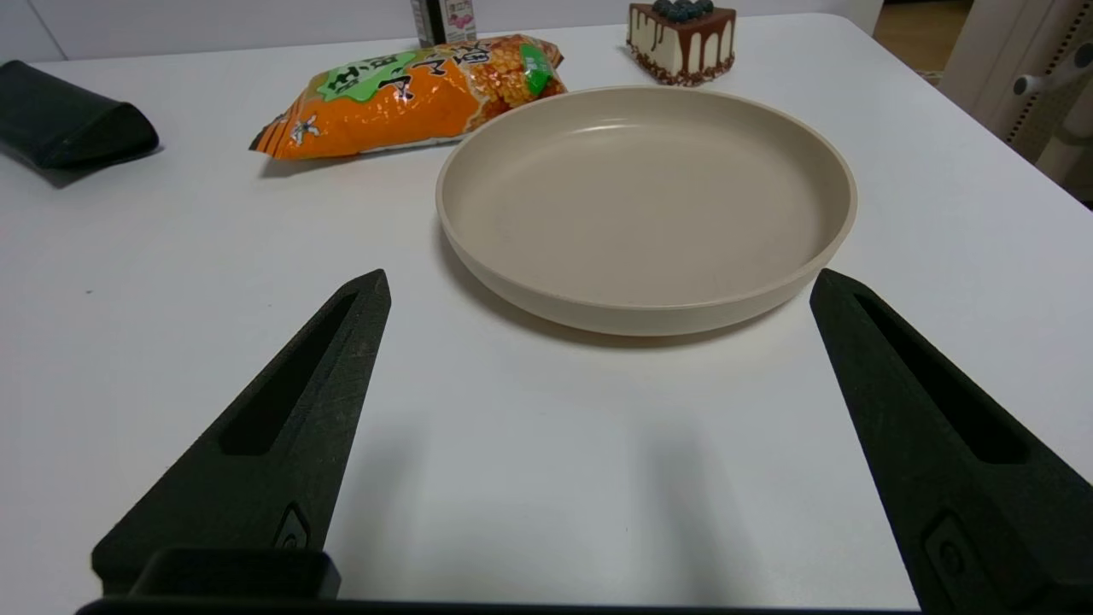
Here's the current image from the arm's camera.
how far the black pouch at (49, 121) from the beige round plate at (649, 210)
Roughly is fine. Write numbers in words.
Forty-two centimetres
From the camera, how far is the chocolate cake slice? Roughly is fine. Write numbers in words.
Forty-two centimetres
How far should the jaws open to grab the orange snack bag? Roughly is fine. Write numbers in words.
Six centimetres
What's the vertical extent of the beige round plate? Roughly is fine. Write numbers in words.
Three centimetres
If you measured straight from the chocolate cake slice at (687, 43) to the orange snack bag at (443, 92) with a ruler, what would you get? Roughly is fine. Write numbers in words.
Nineteen centimetres
